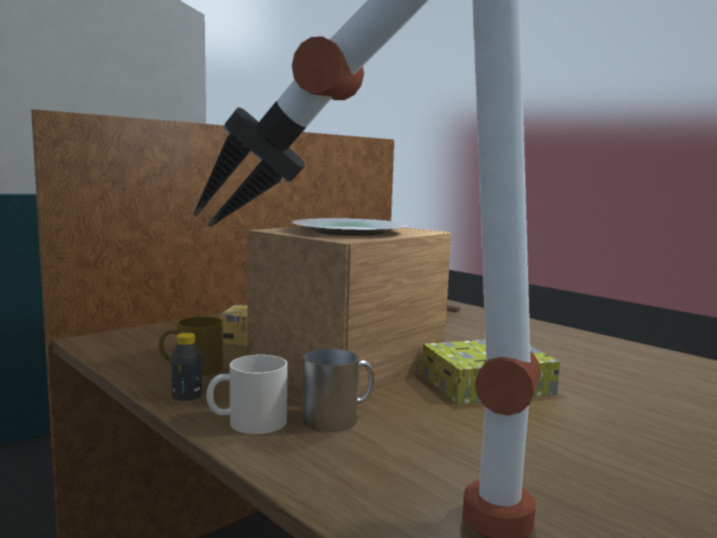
Which one is more in the foreground, the bottle @ <186, 368> or the plate @ <349, 224>? Answer in a sentence.
Of the two, the bottle @ <186, 368> and the plate @ <349, 224>, the one nearest the camera is the bottle.
Work out which of the mug @ <254, 394> and the point at <504, 472> is closer to the camera. Answer in a sentence.
Measured from the camera, the closer of the mug @ <254, 394> and the point at <504, 472> is the point at <504, 472>.
Give me the range from the camera to the point at <284, 256>. Answer in a sentence.
Seen from the camera, the point at <284, 256> lies at a depth of 109.7 cm.
From the viewpoint of this shot, is the point at <324, 221> under 220 cm away? (yes/no)
yes
